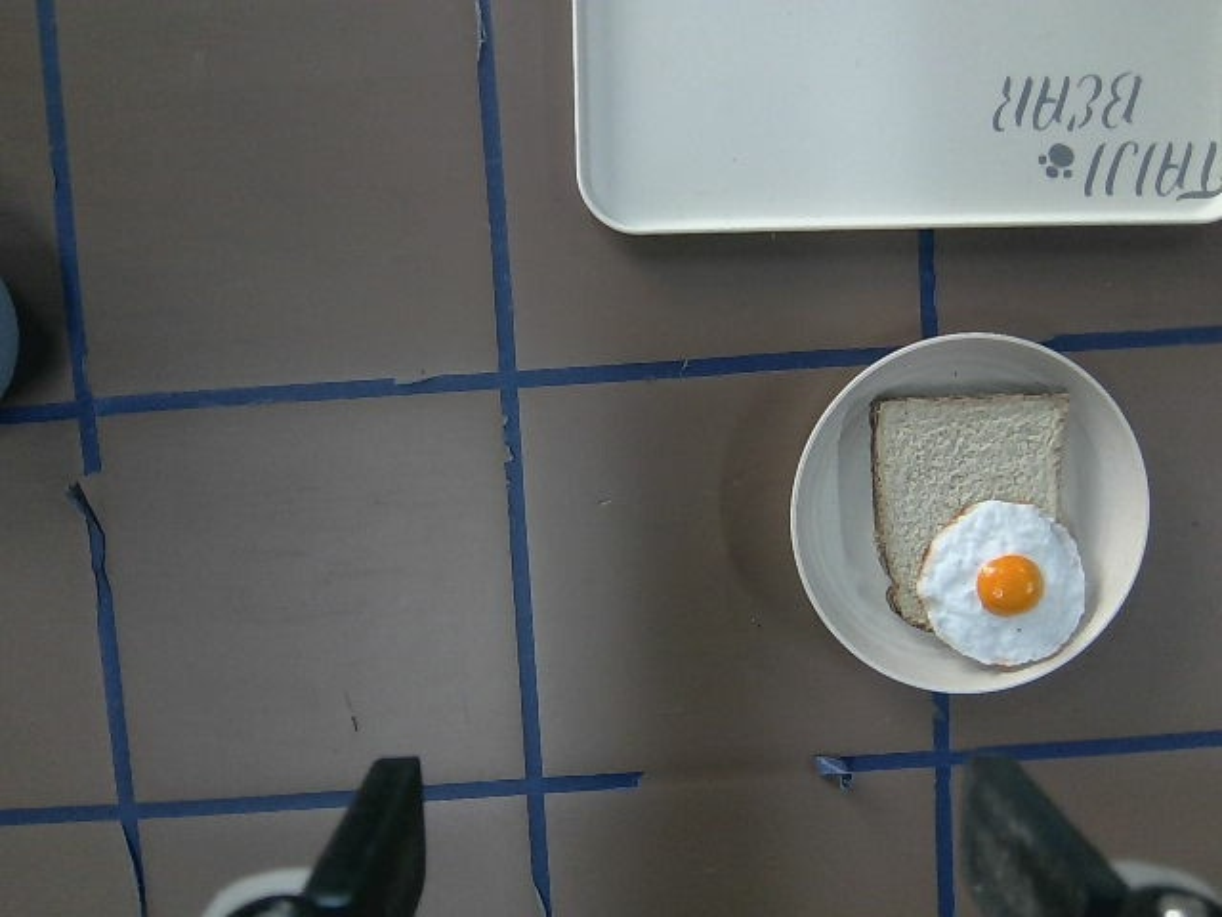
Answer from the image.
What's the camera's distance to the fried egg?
48.2 centimeters.
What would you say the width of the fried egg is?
9.2 centimeters.
